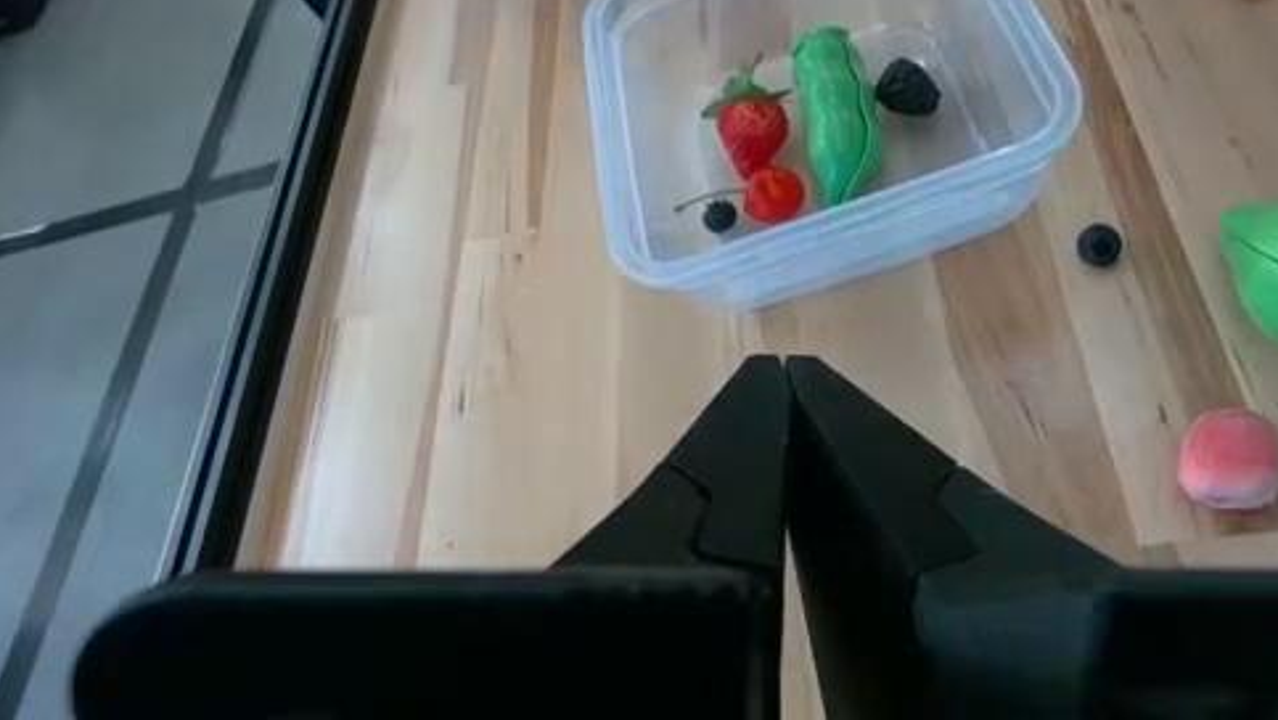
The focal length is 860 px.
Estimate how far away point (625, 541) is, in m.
0.06
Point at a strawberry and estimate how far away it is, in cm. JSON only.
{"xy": [750, 112], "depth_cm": 37.0}
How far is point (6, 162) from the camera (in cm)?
258.6
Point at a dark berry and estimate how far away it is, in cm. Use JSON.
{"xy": [908, 93], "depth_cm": 36.0}
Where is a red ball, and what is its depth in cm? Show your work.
Pixel: (1231, 443)
Opposite edges: (1230, 411), (1230, 509)
Size in pixels = 509 - 411 = 98 px
Physical size ≈ 2.8 cm
Distance from the camera = focal length · physical size / size in pixels = 860 · 2.8 / 98 = 24.6 cm
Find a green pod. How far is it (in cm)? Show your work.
Pixel: (832, 86)
Opposite edges: (801, 120), (874, 107)
Size in pixels = √((874 - 801)² + (120 - 107)²) = 74 px
Physical size ≈ 3.0 cm
Distance from the camera = focal length · physical size / size in pixels = 860 · 3.0 / 74 = 34.9 cm
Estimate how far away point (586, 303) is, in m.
0.38
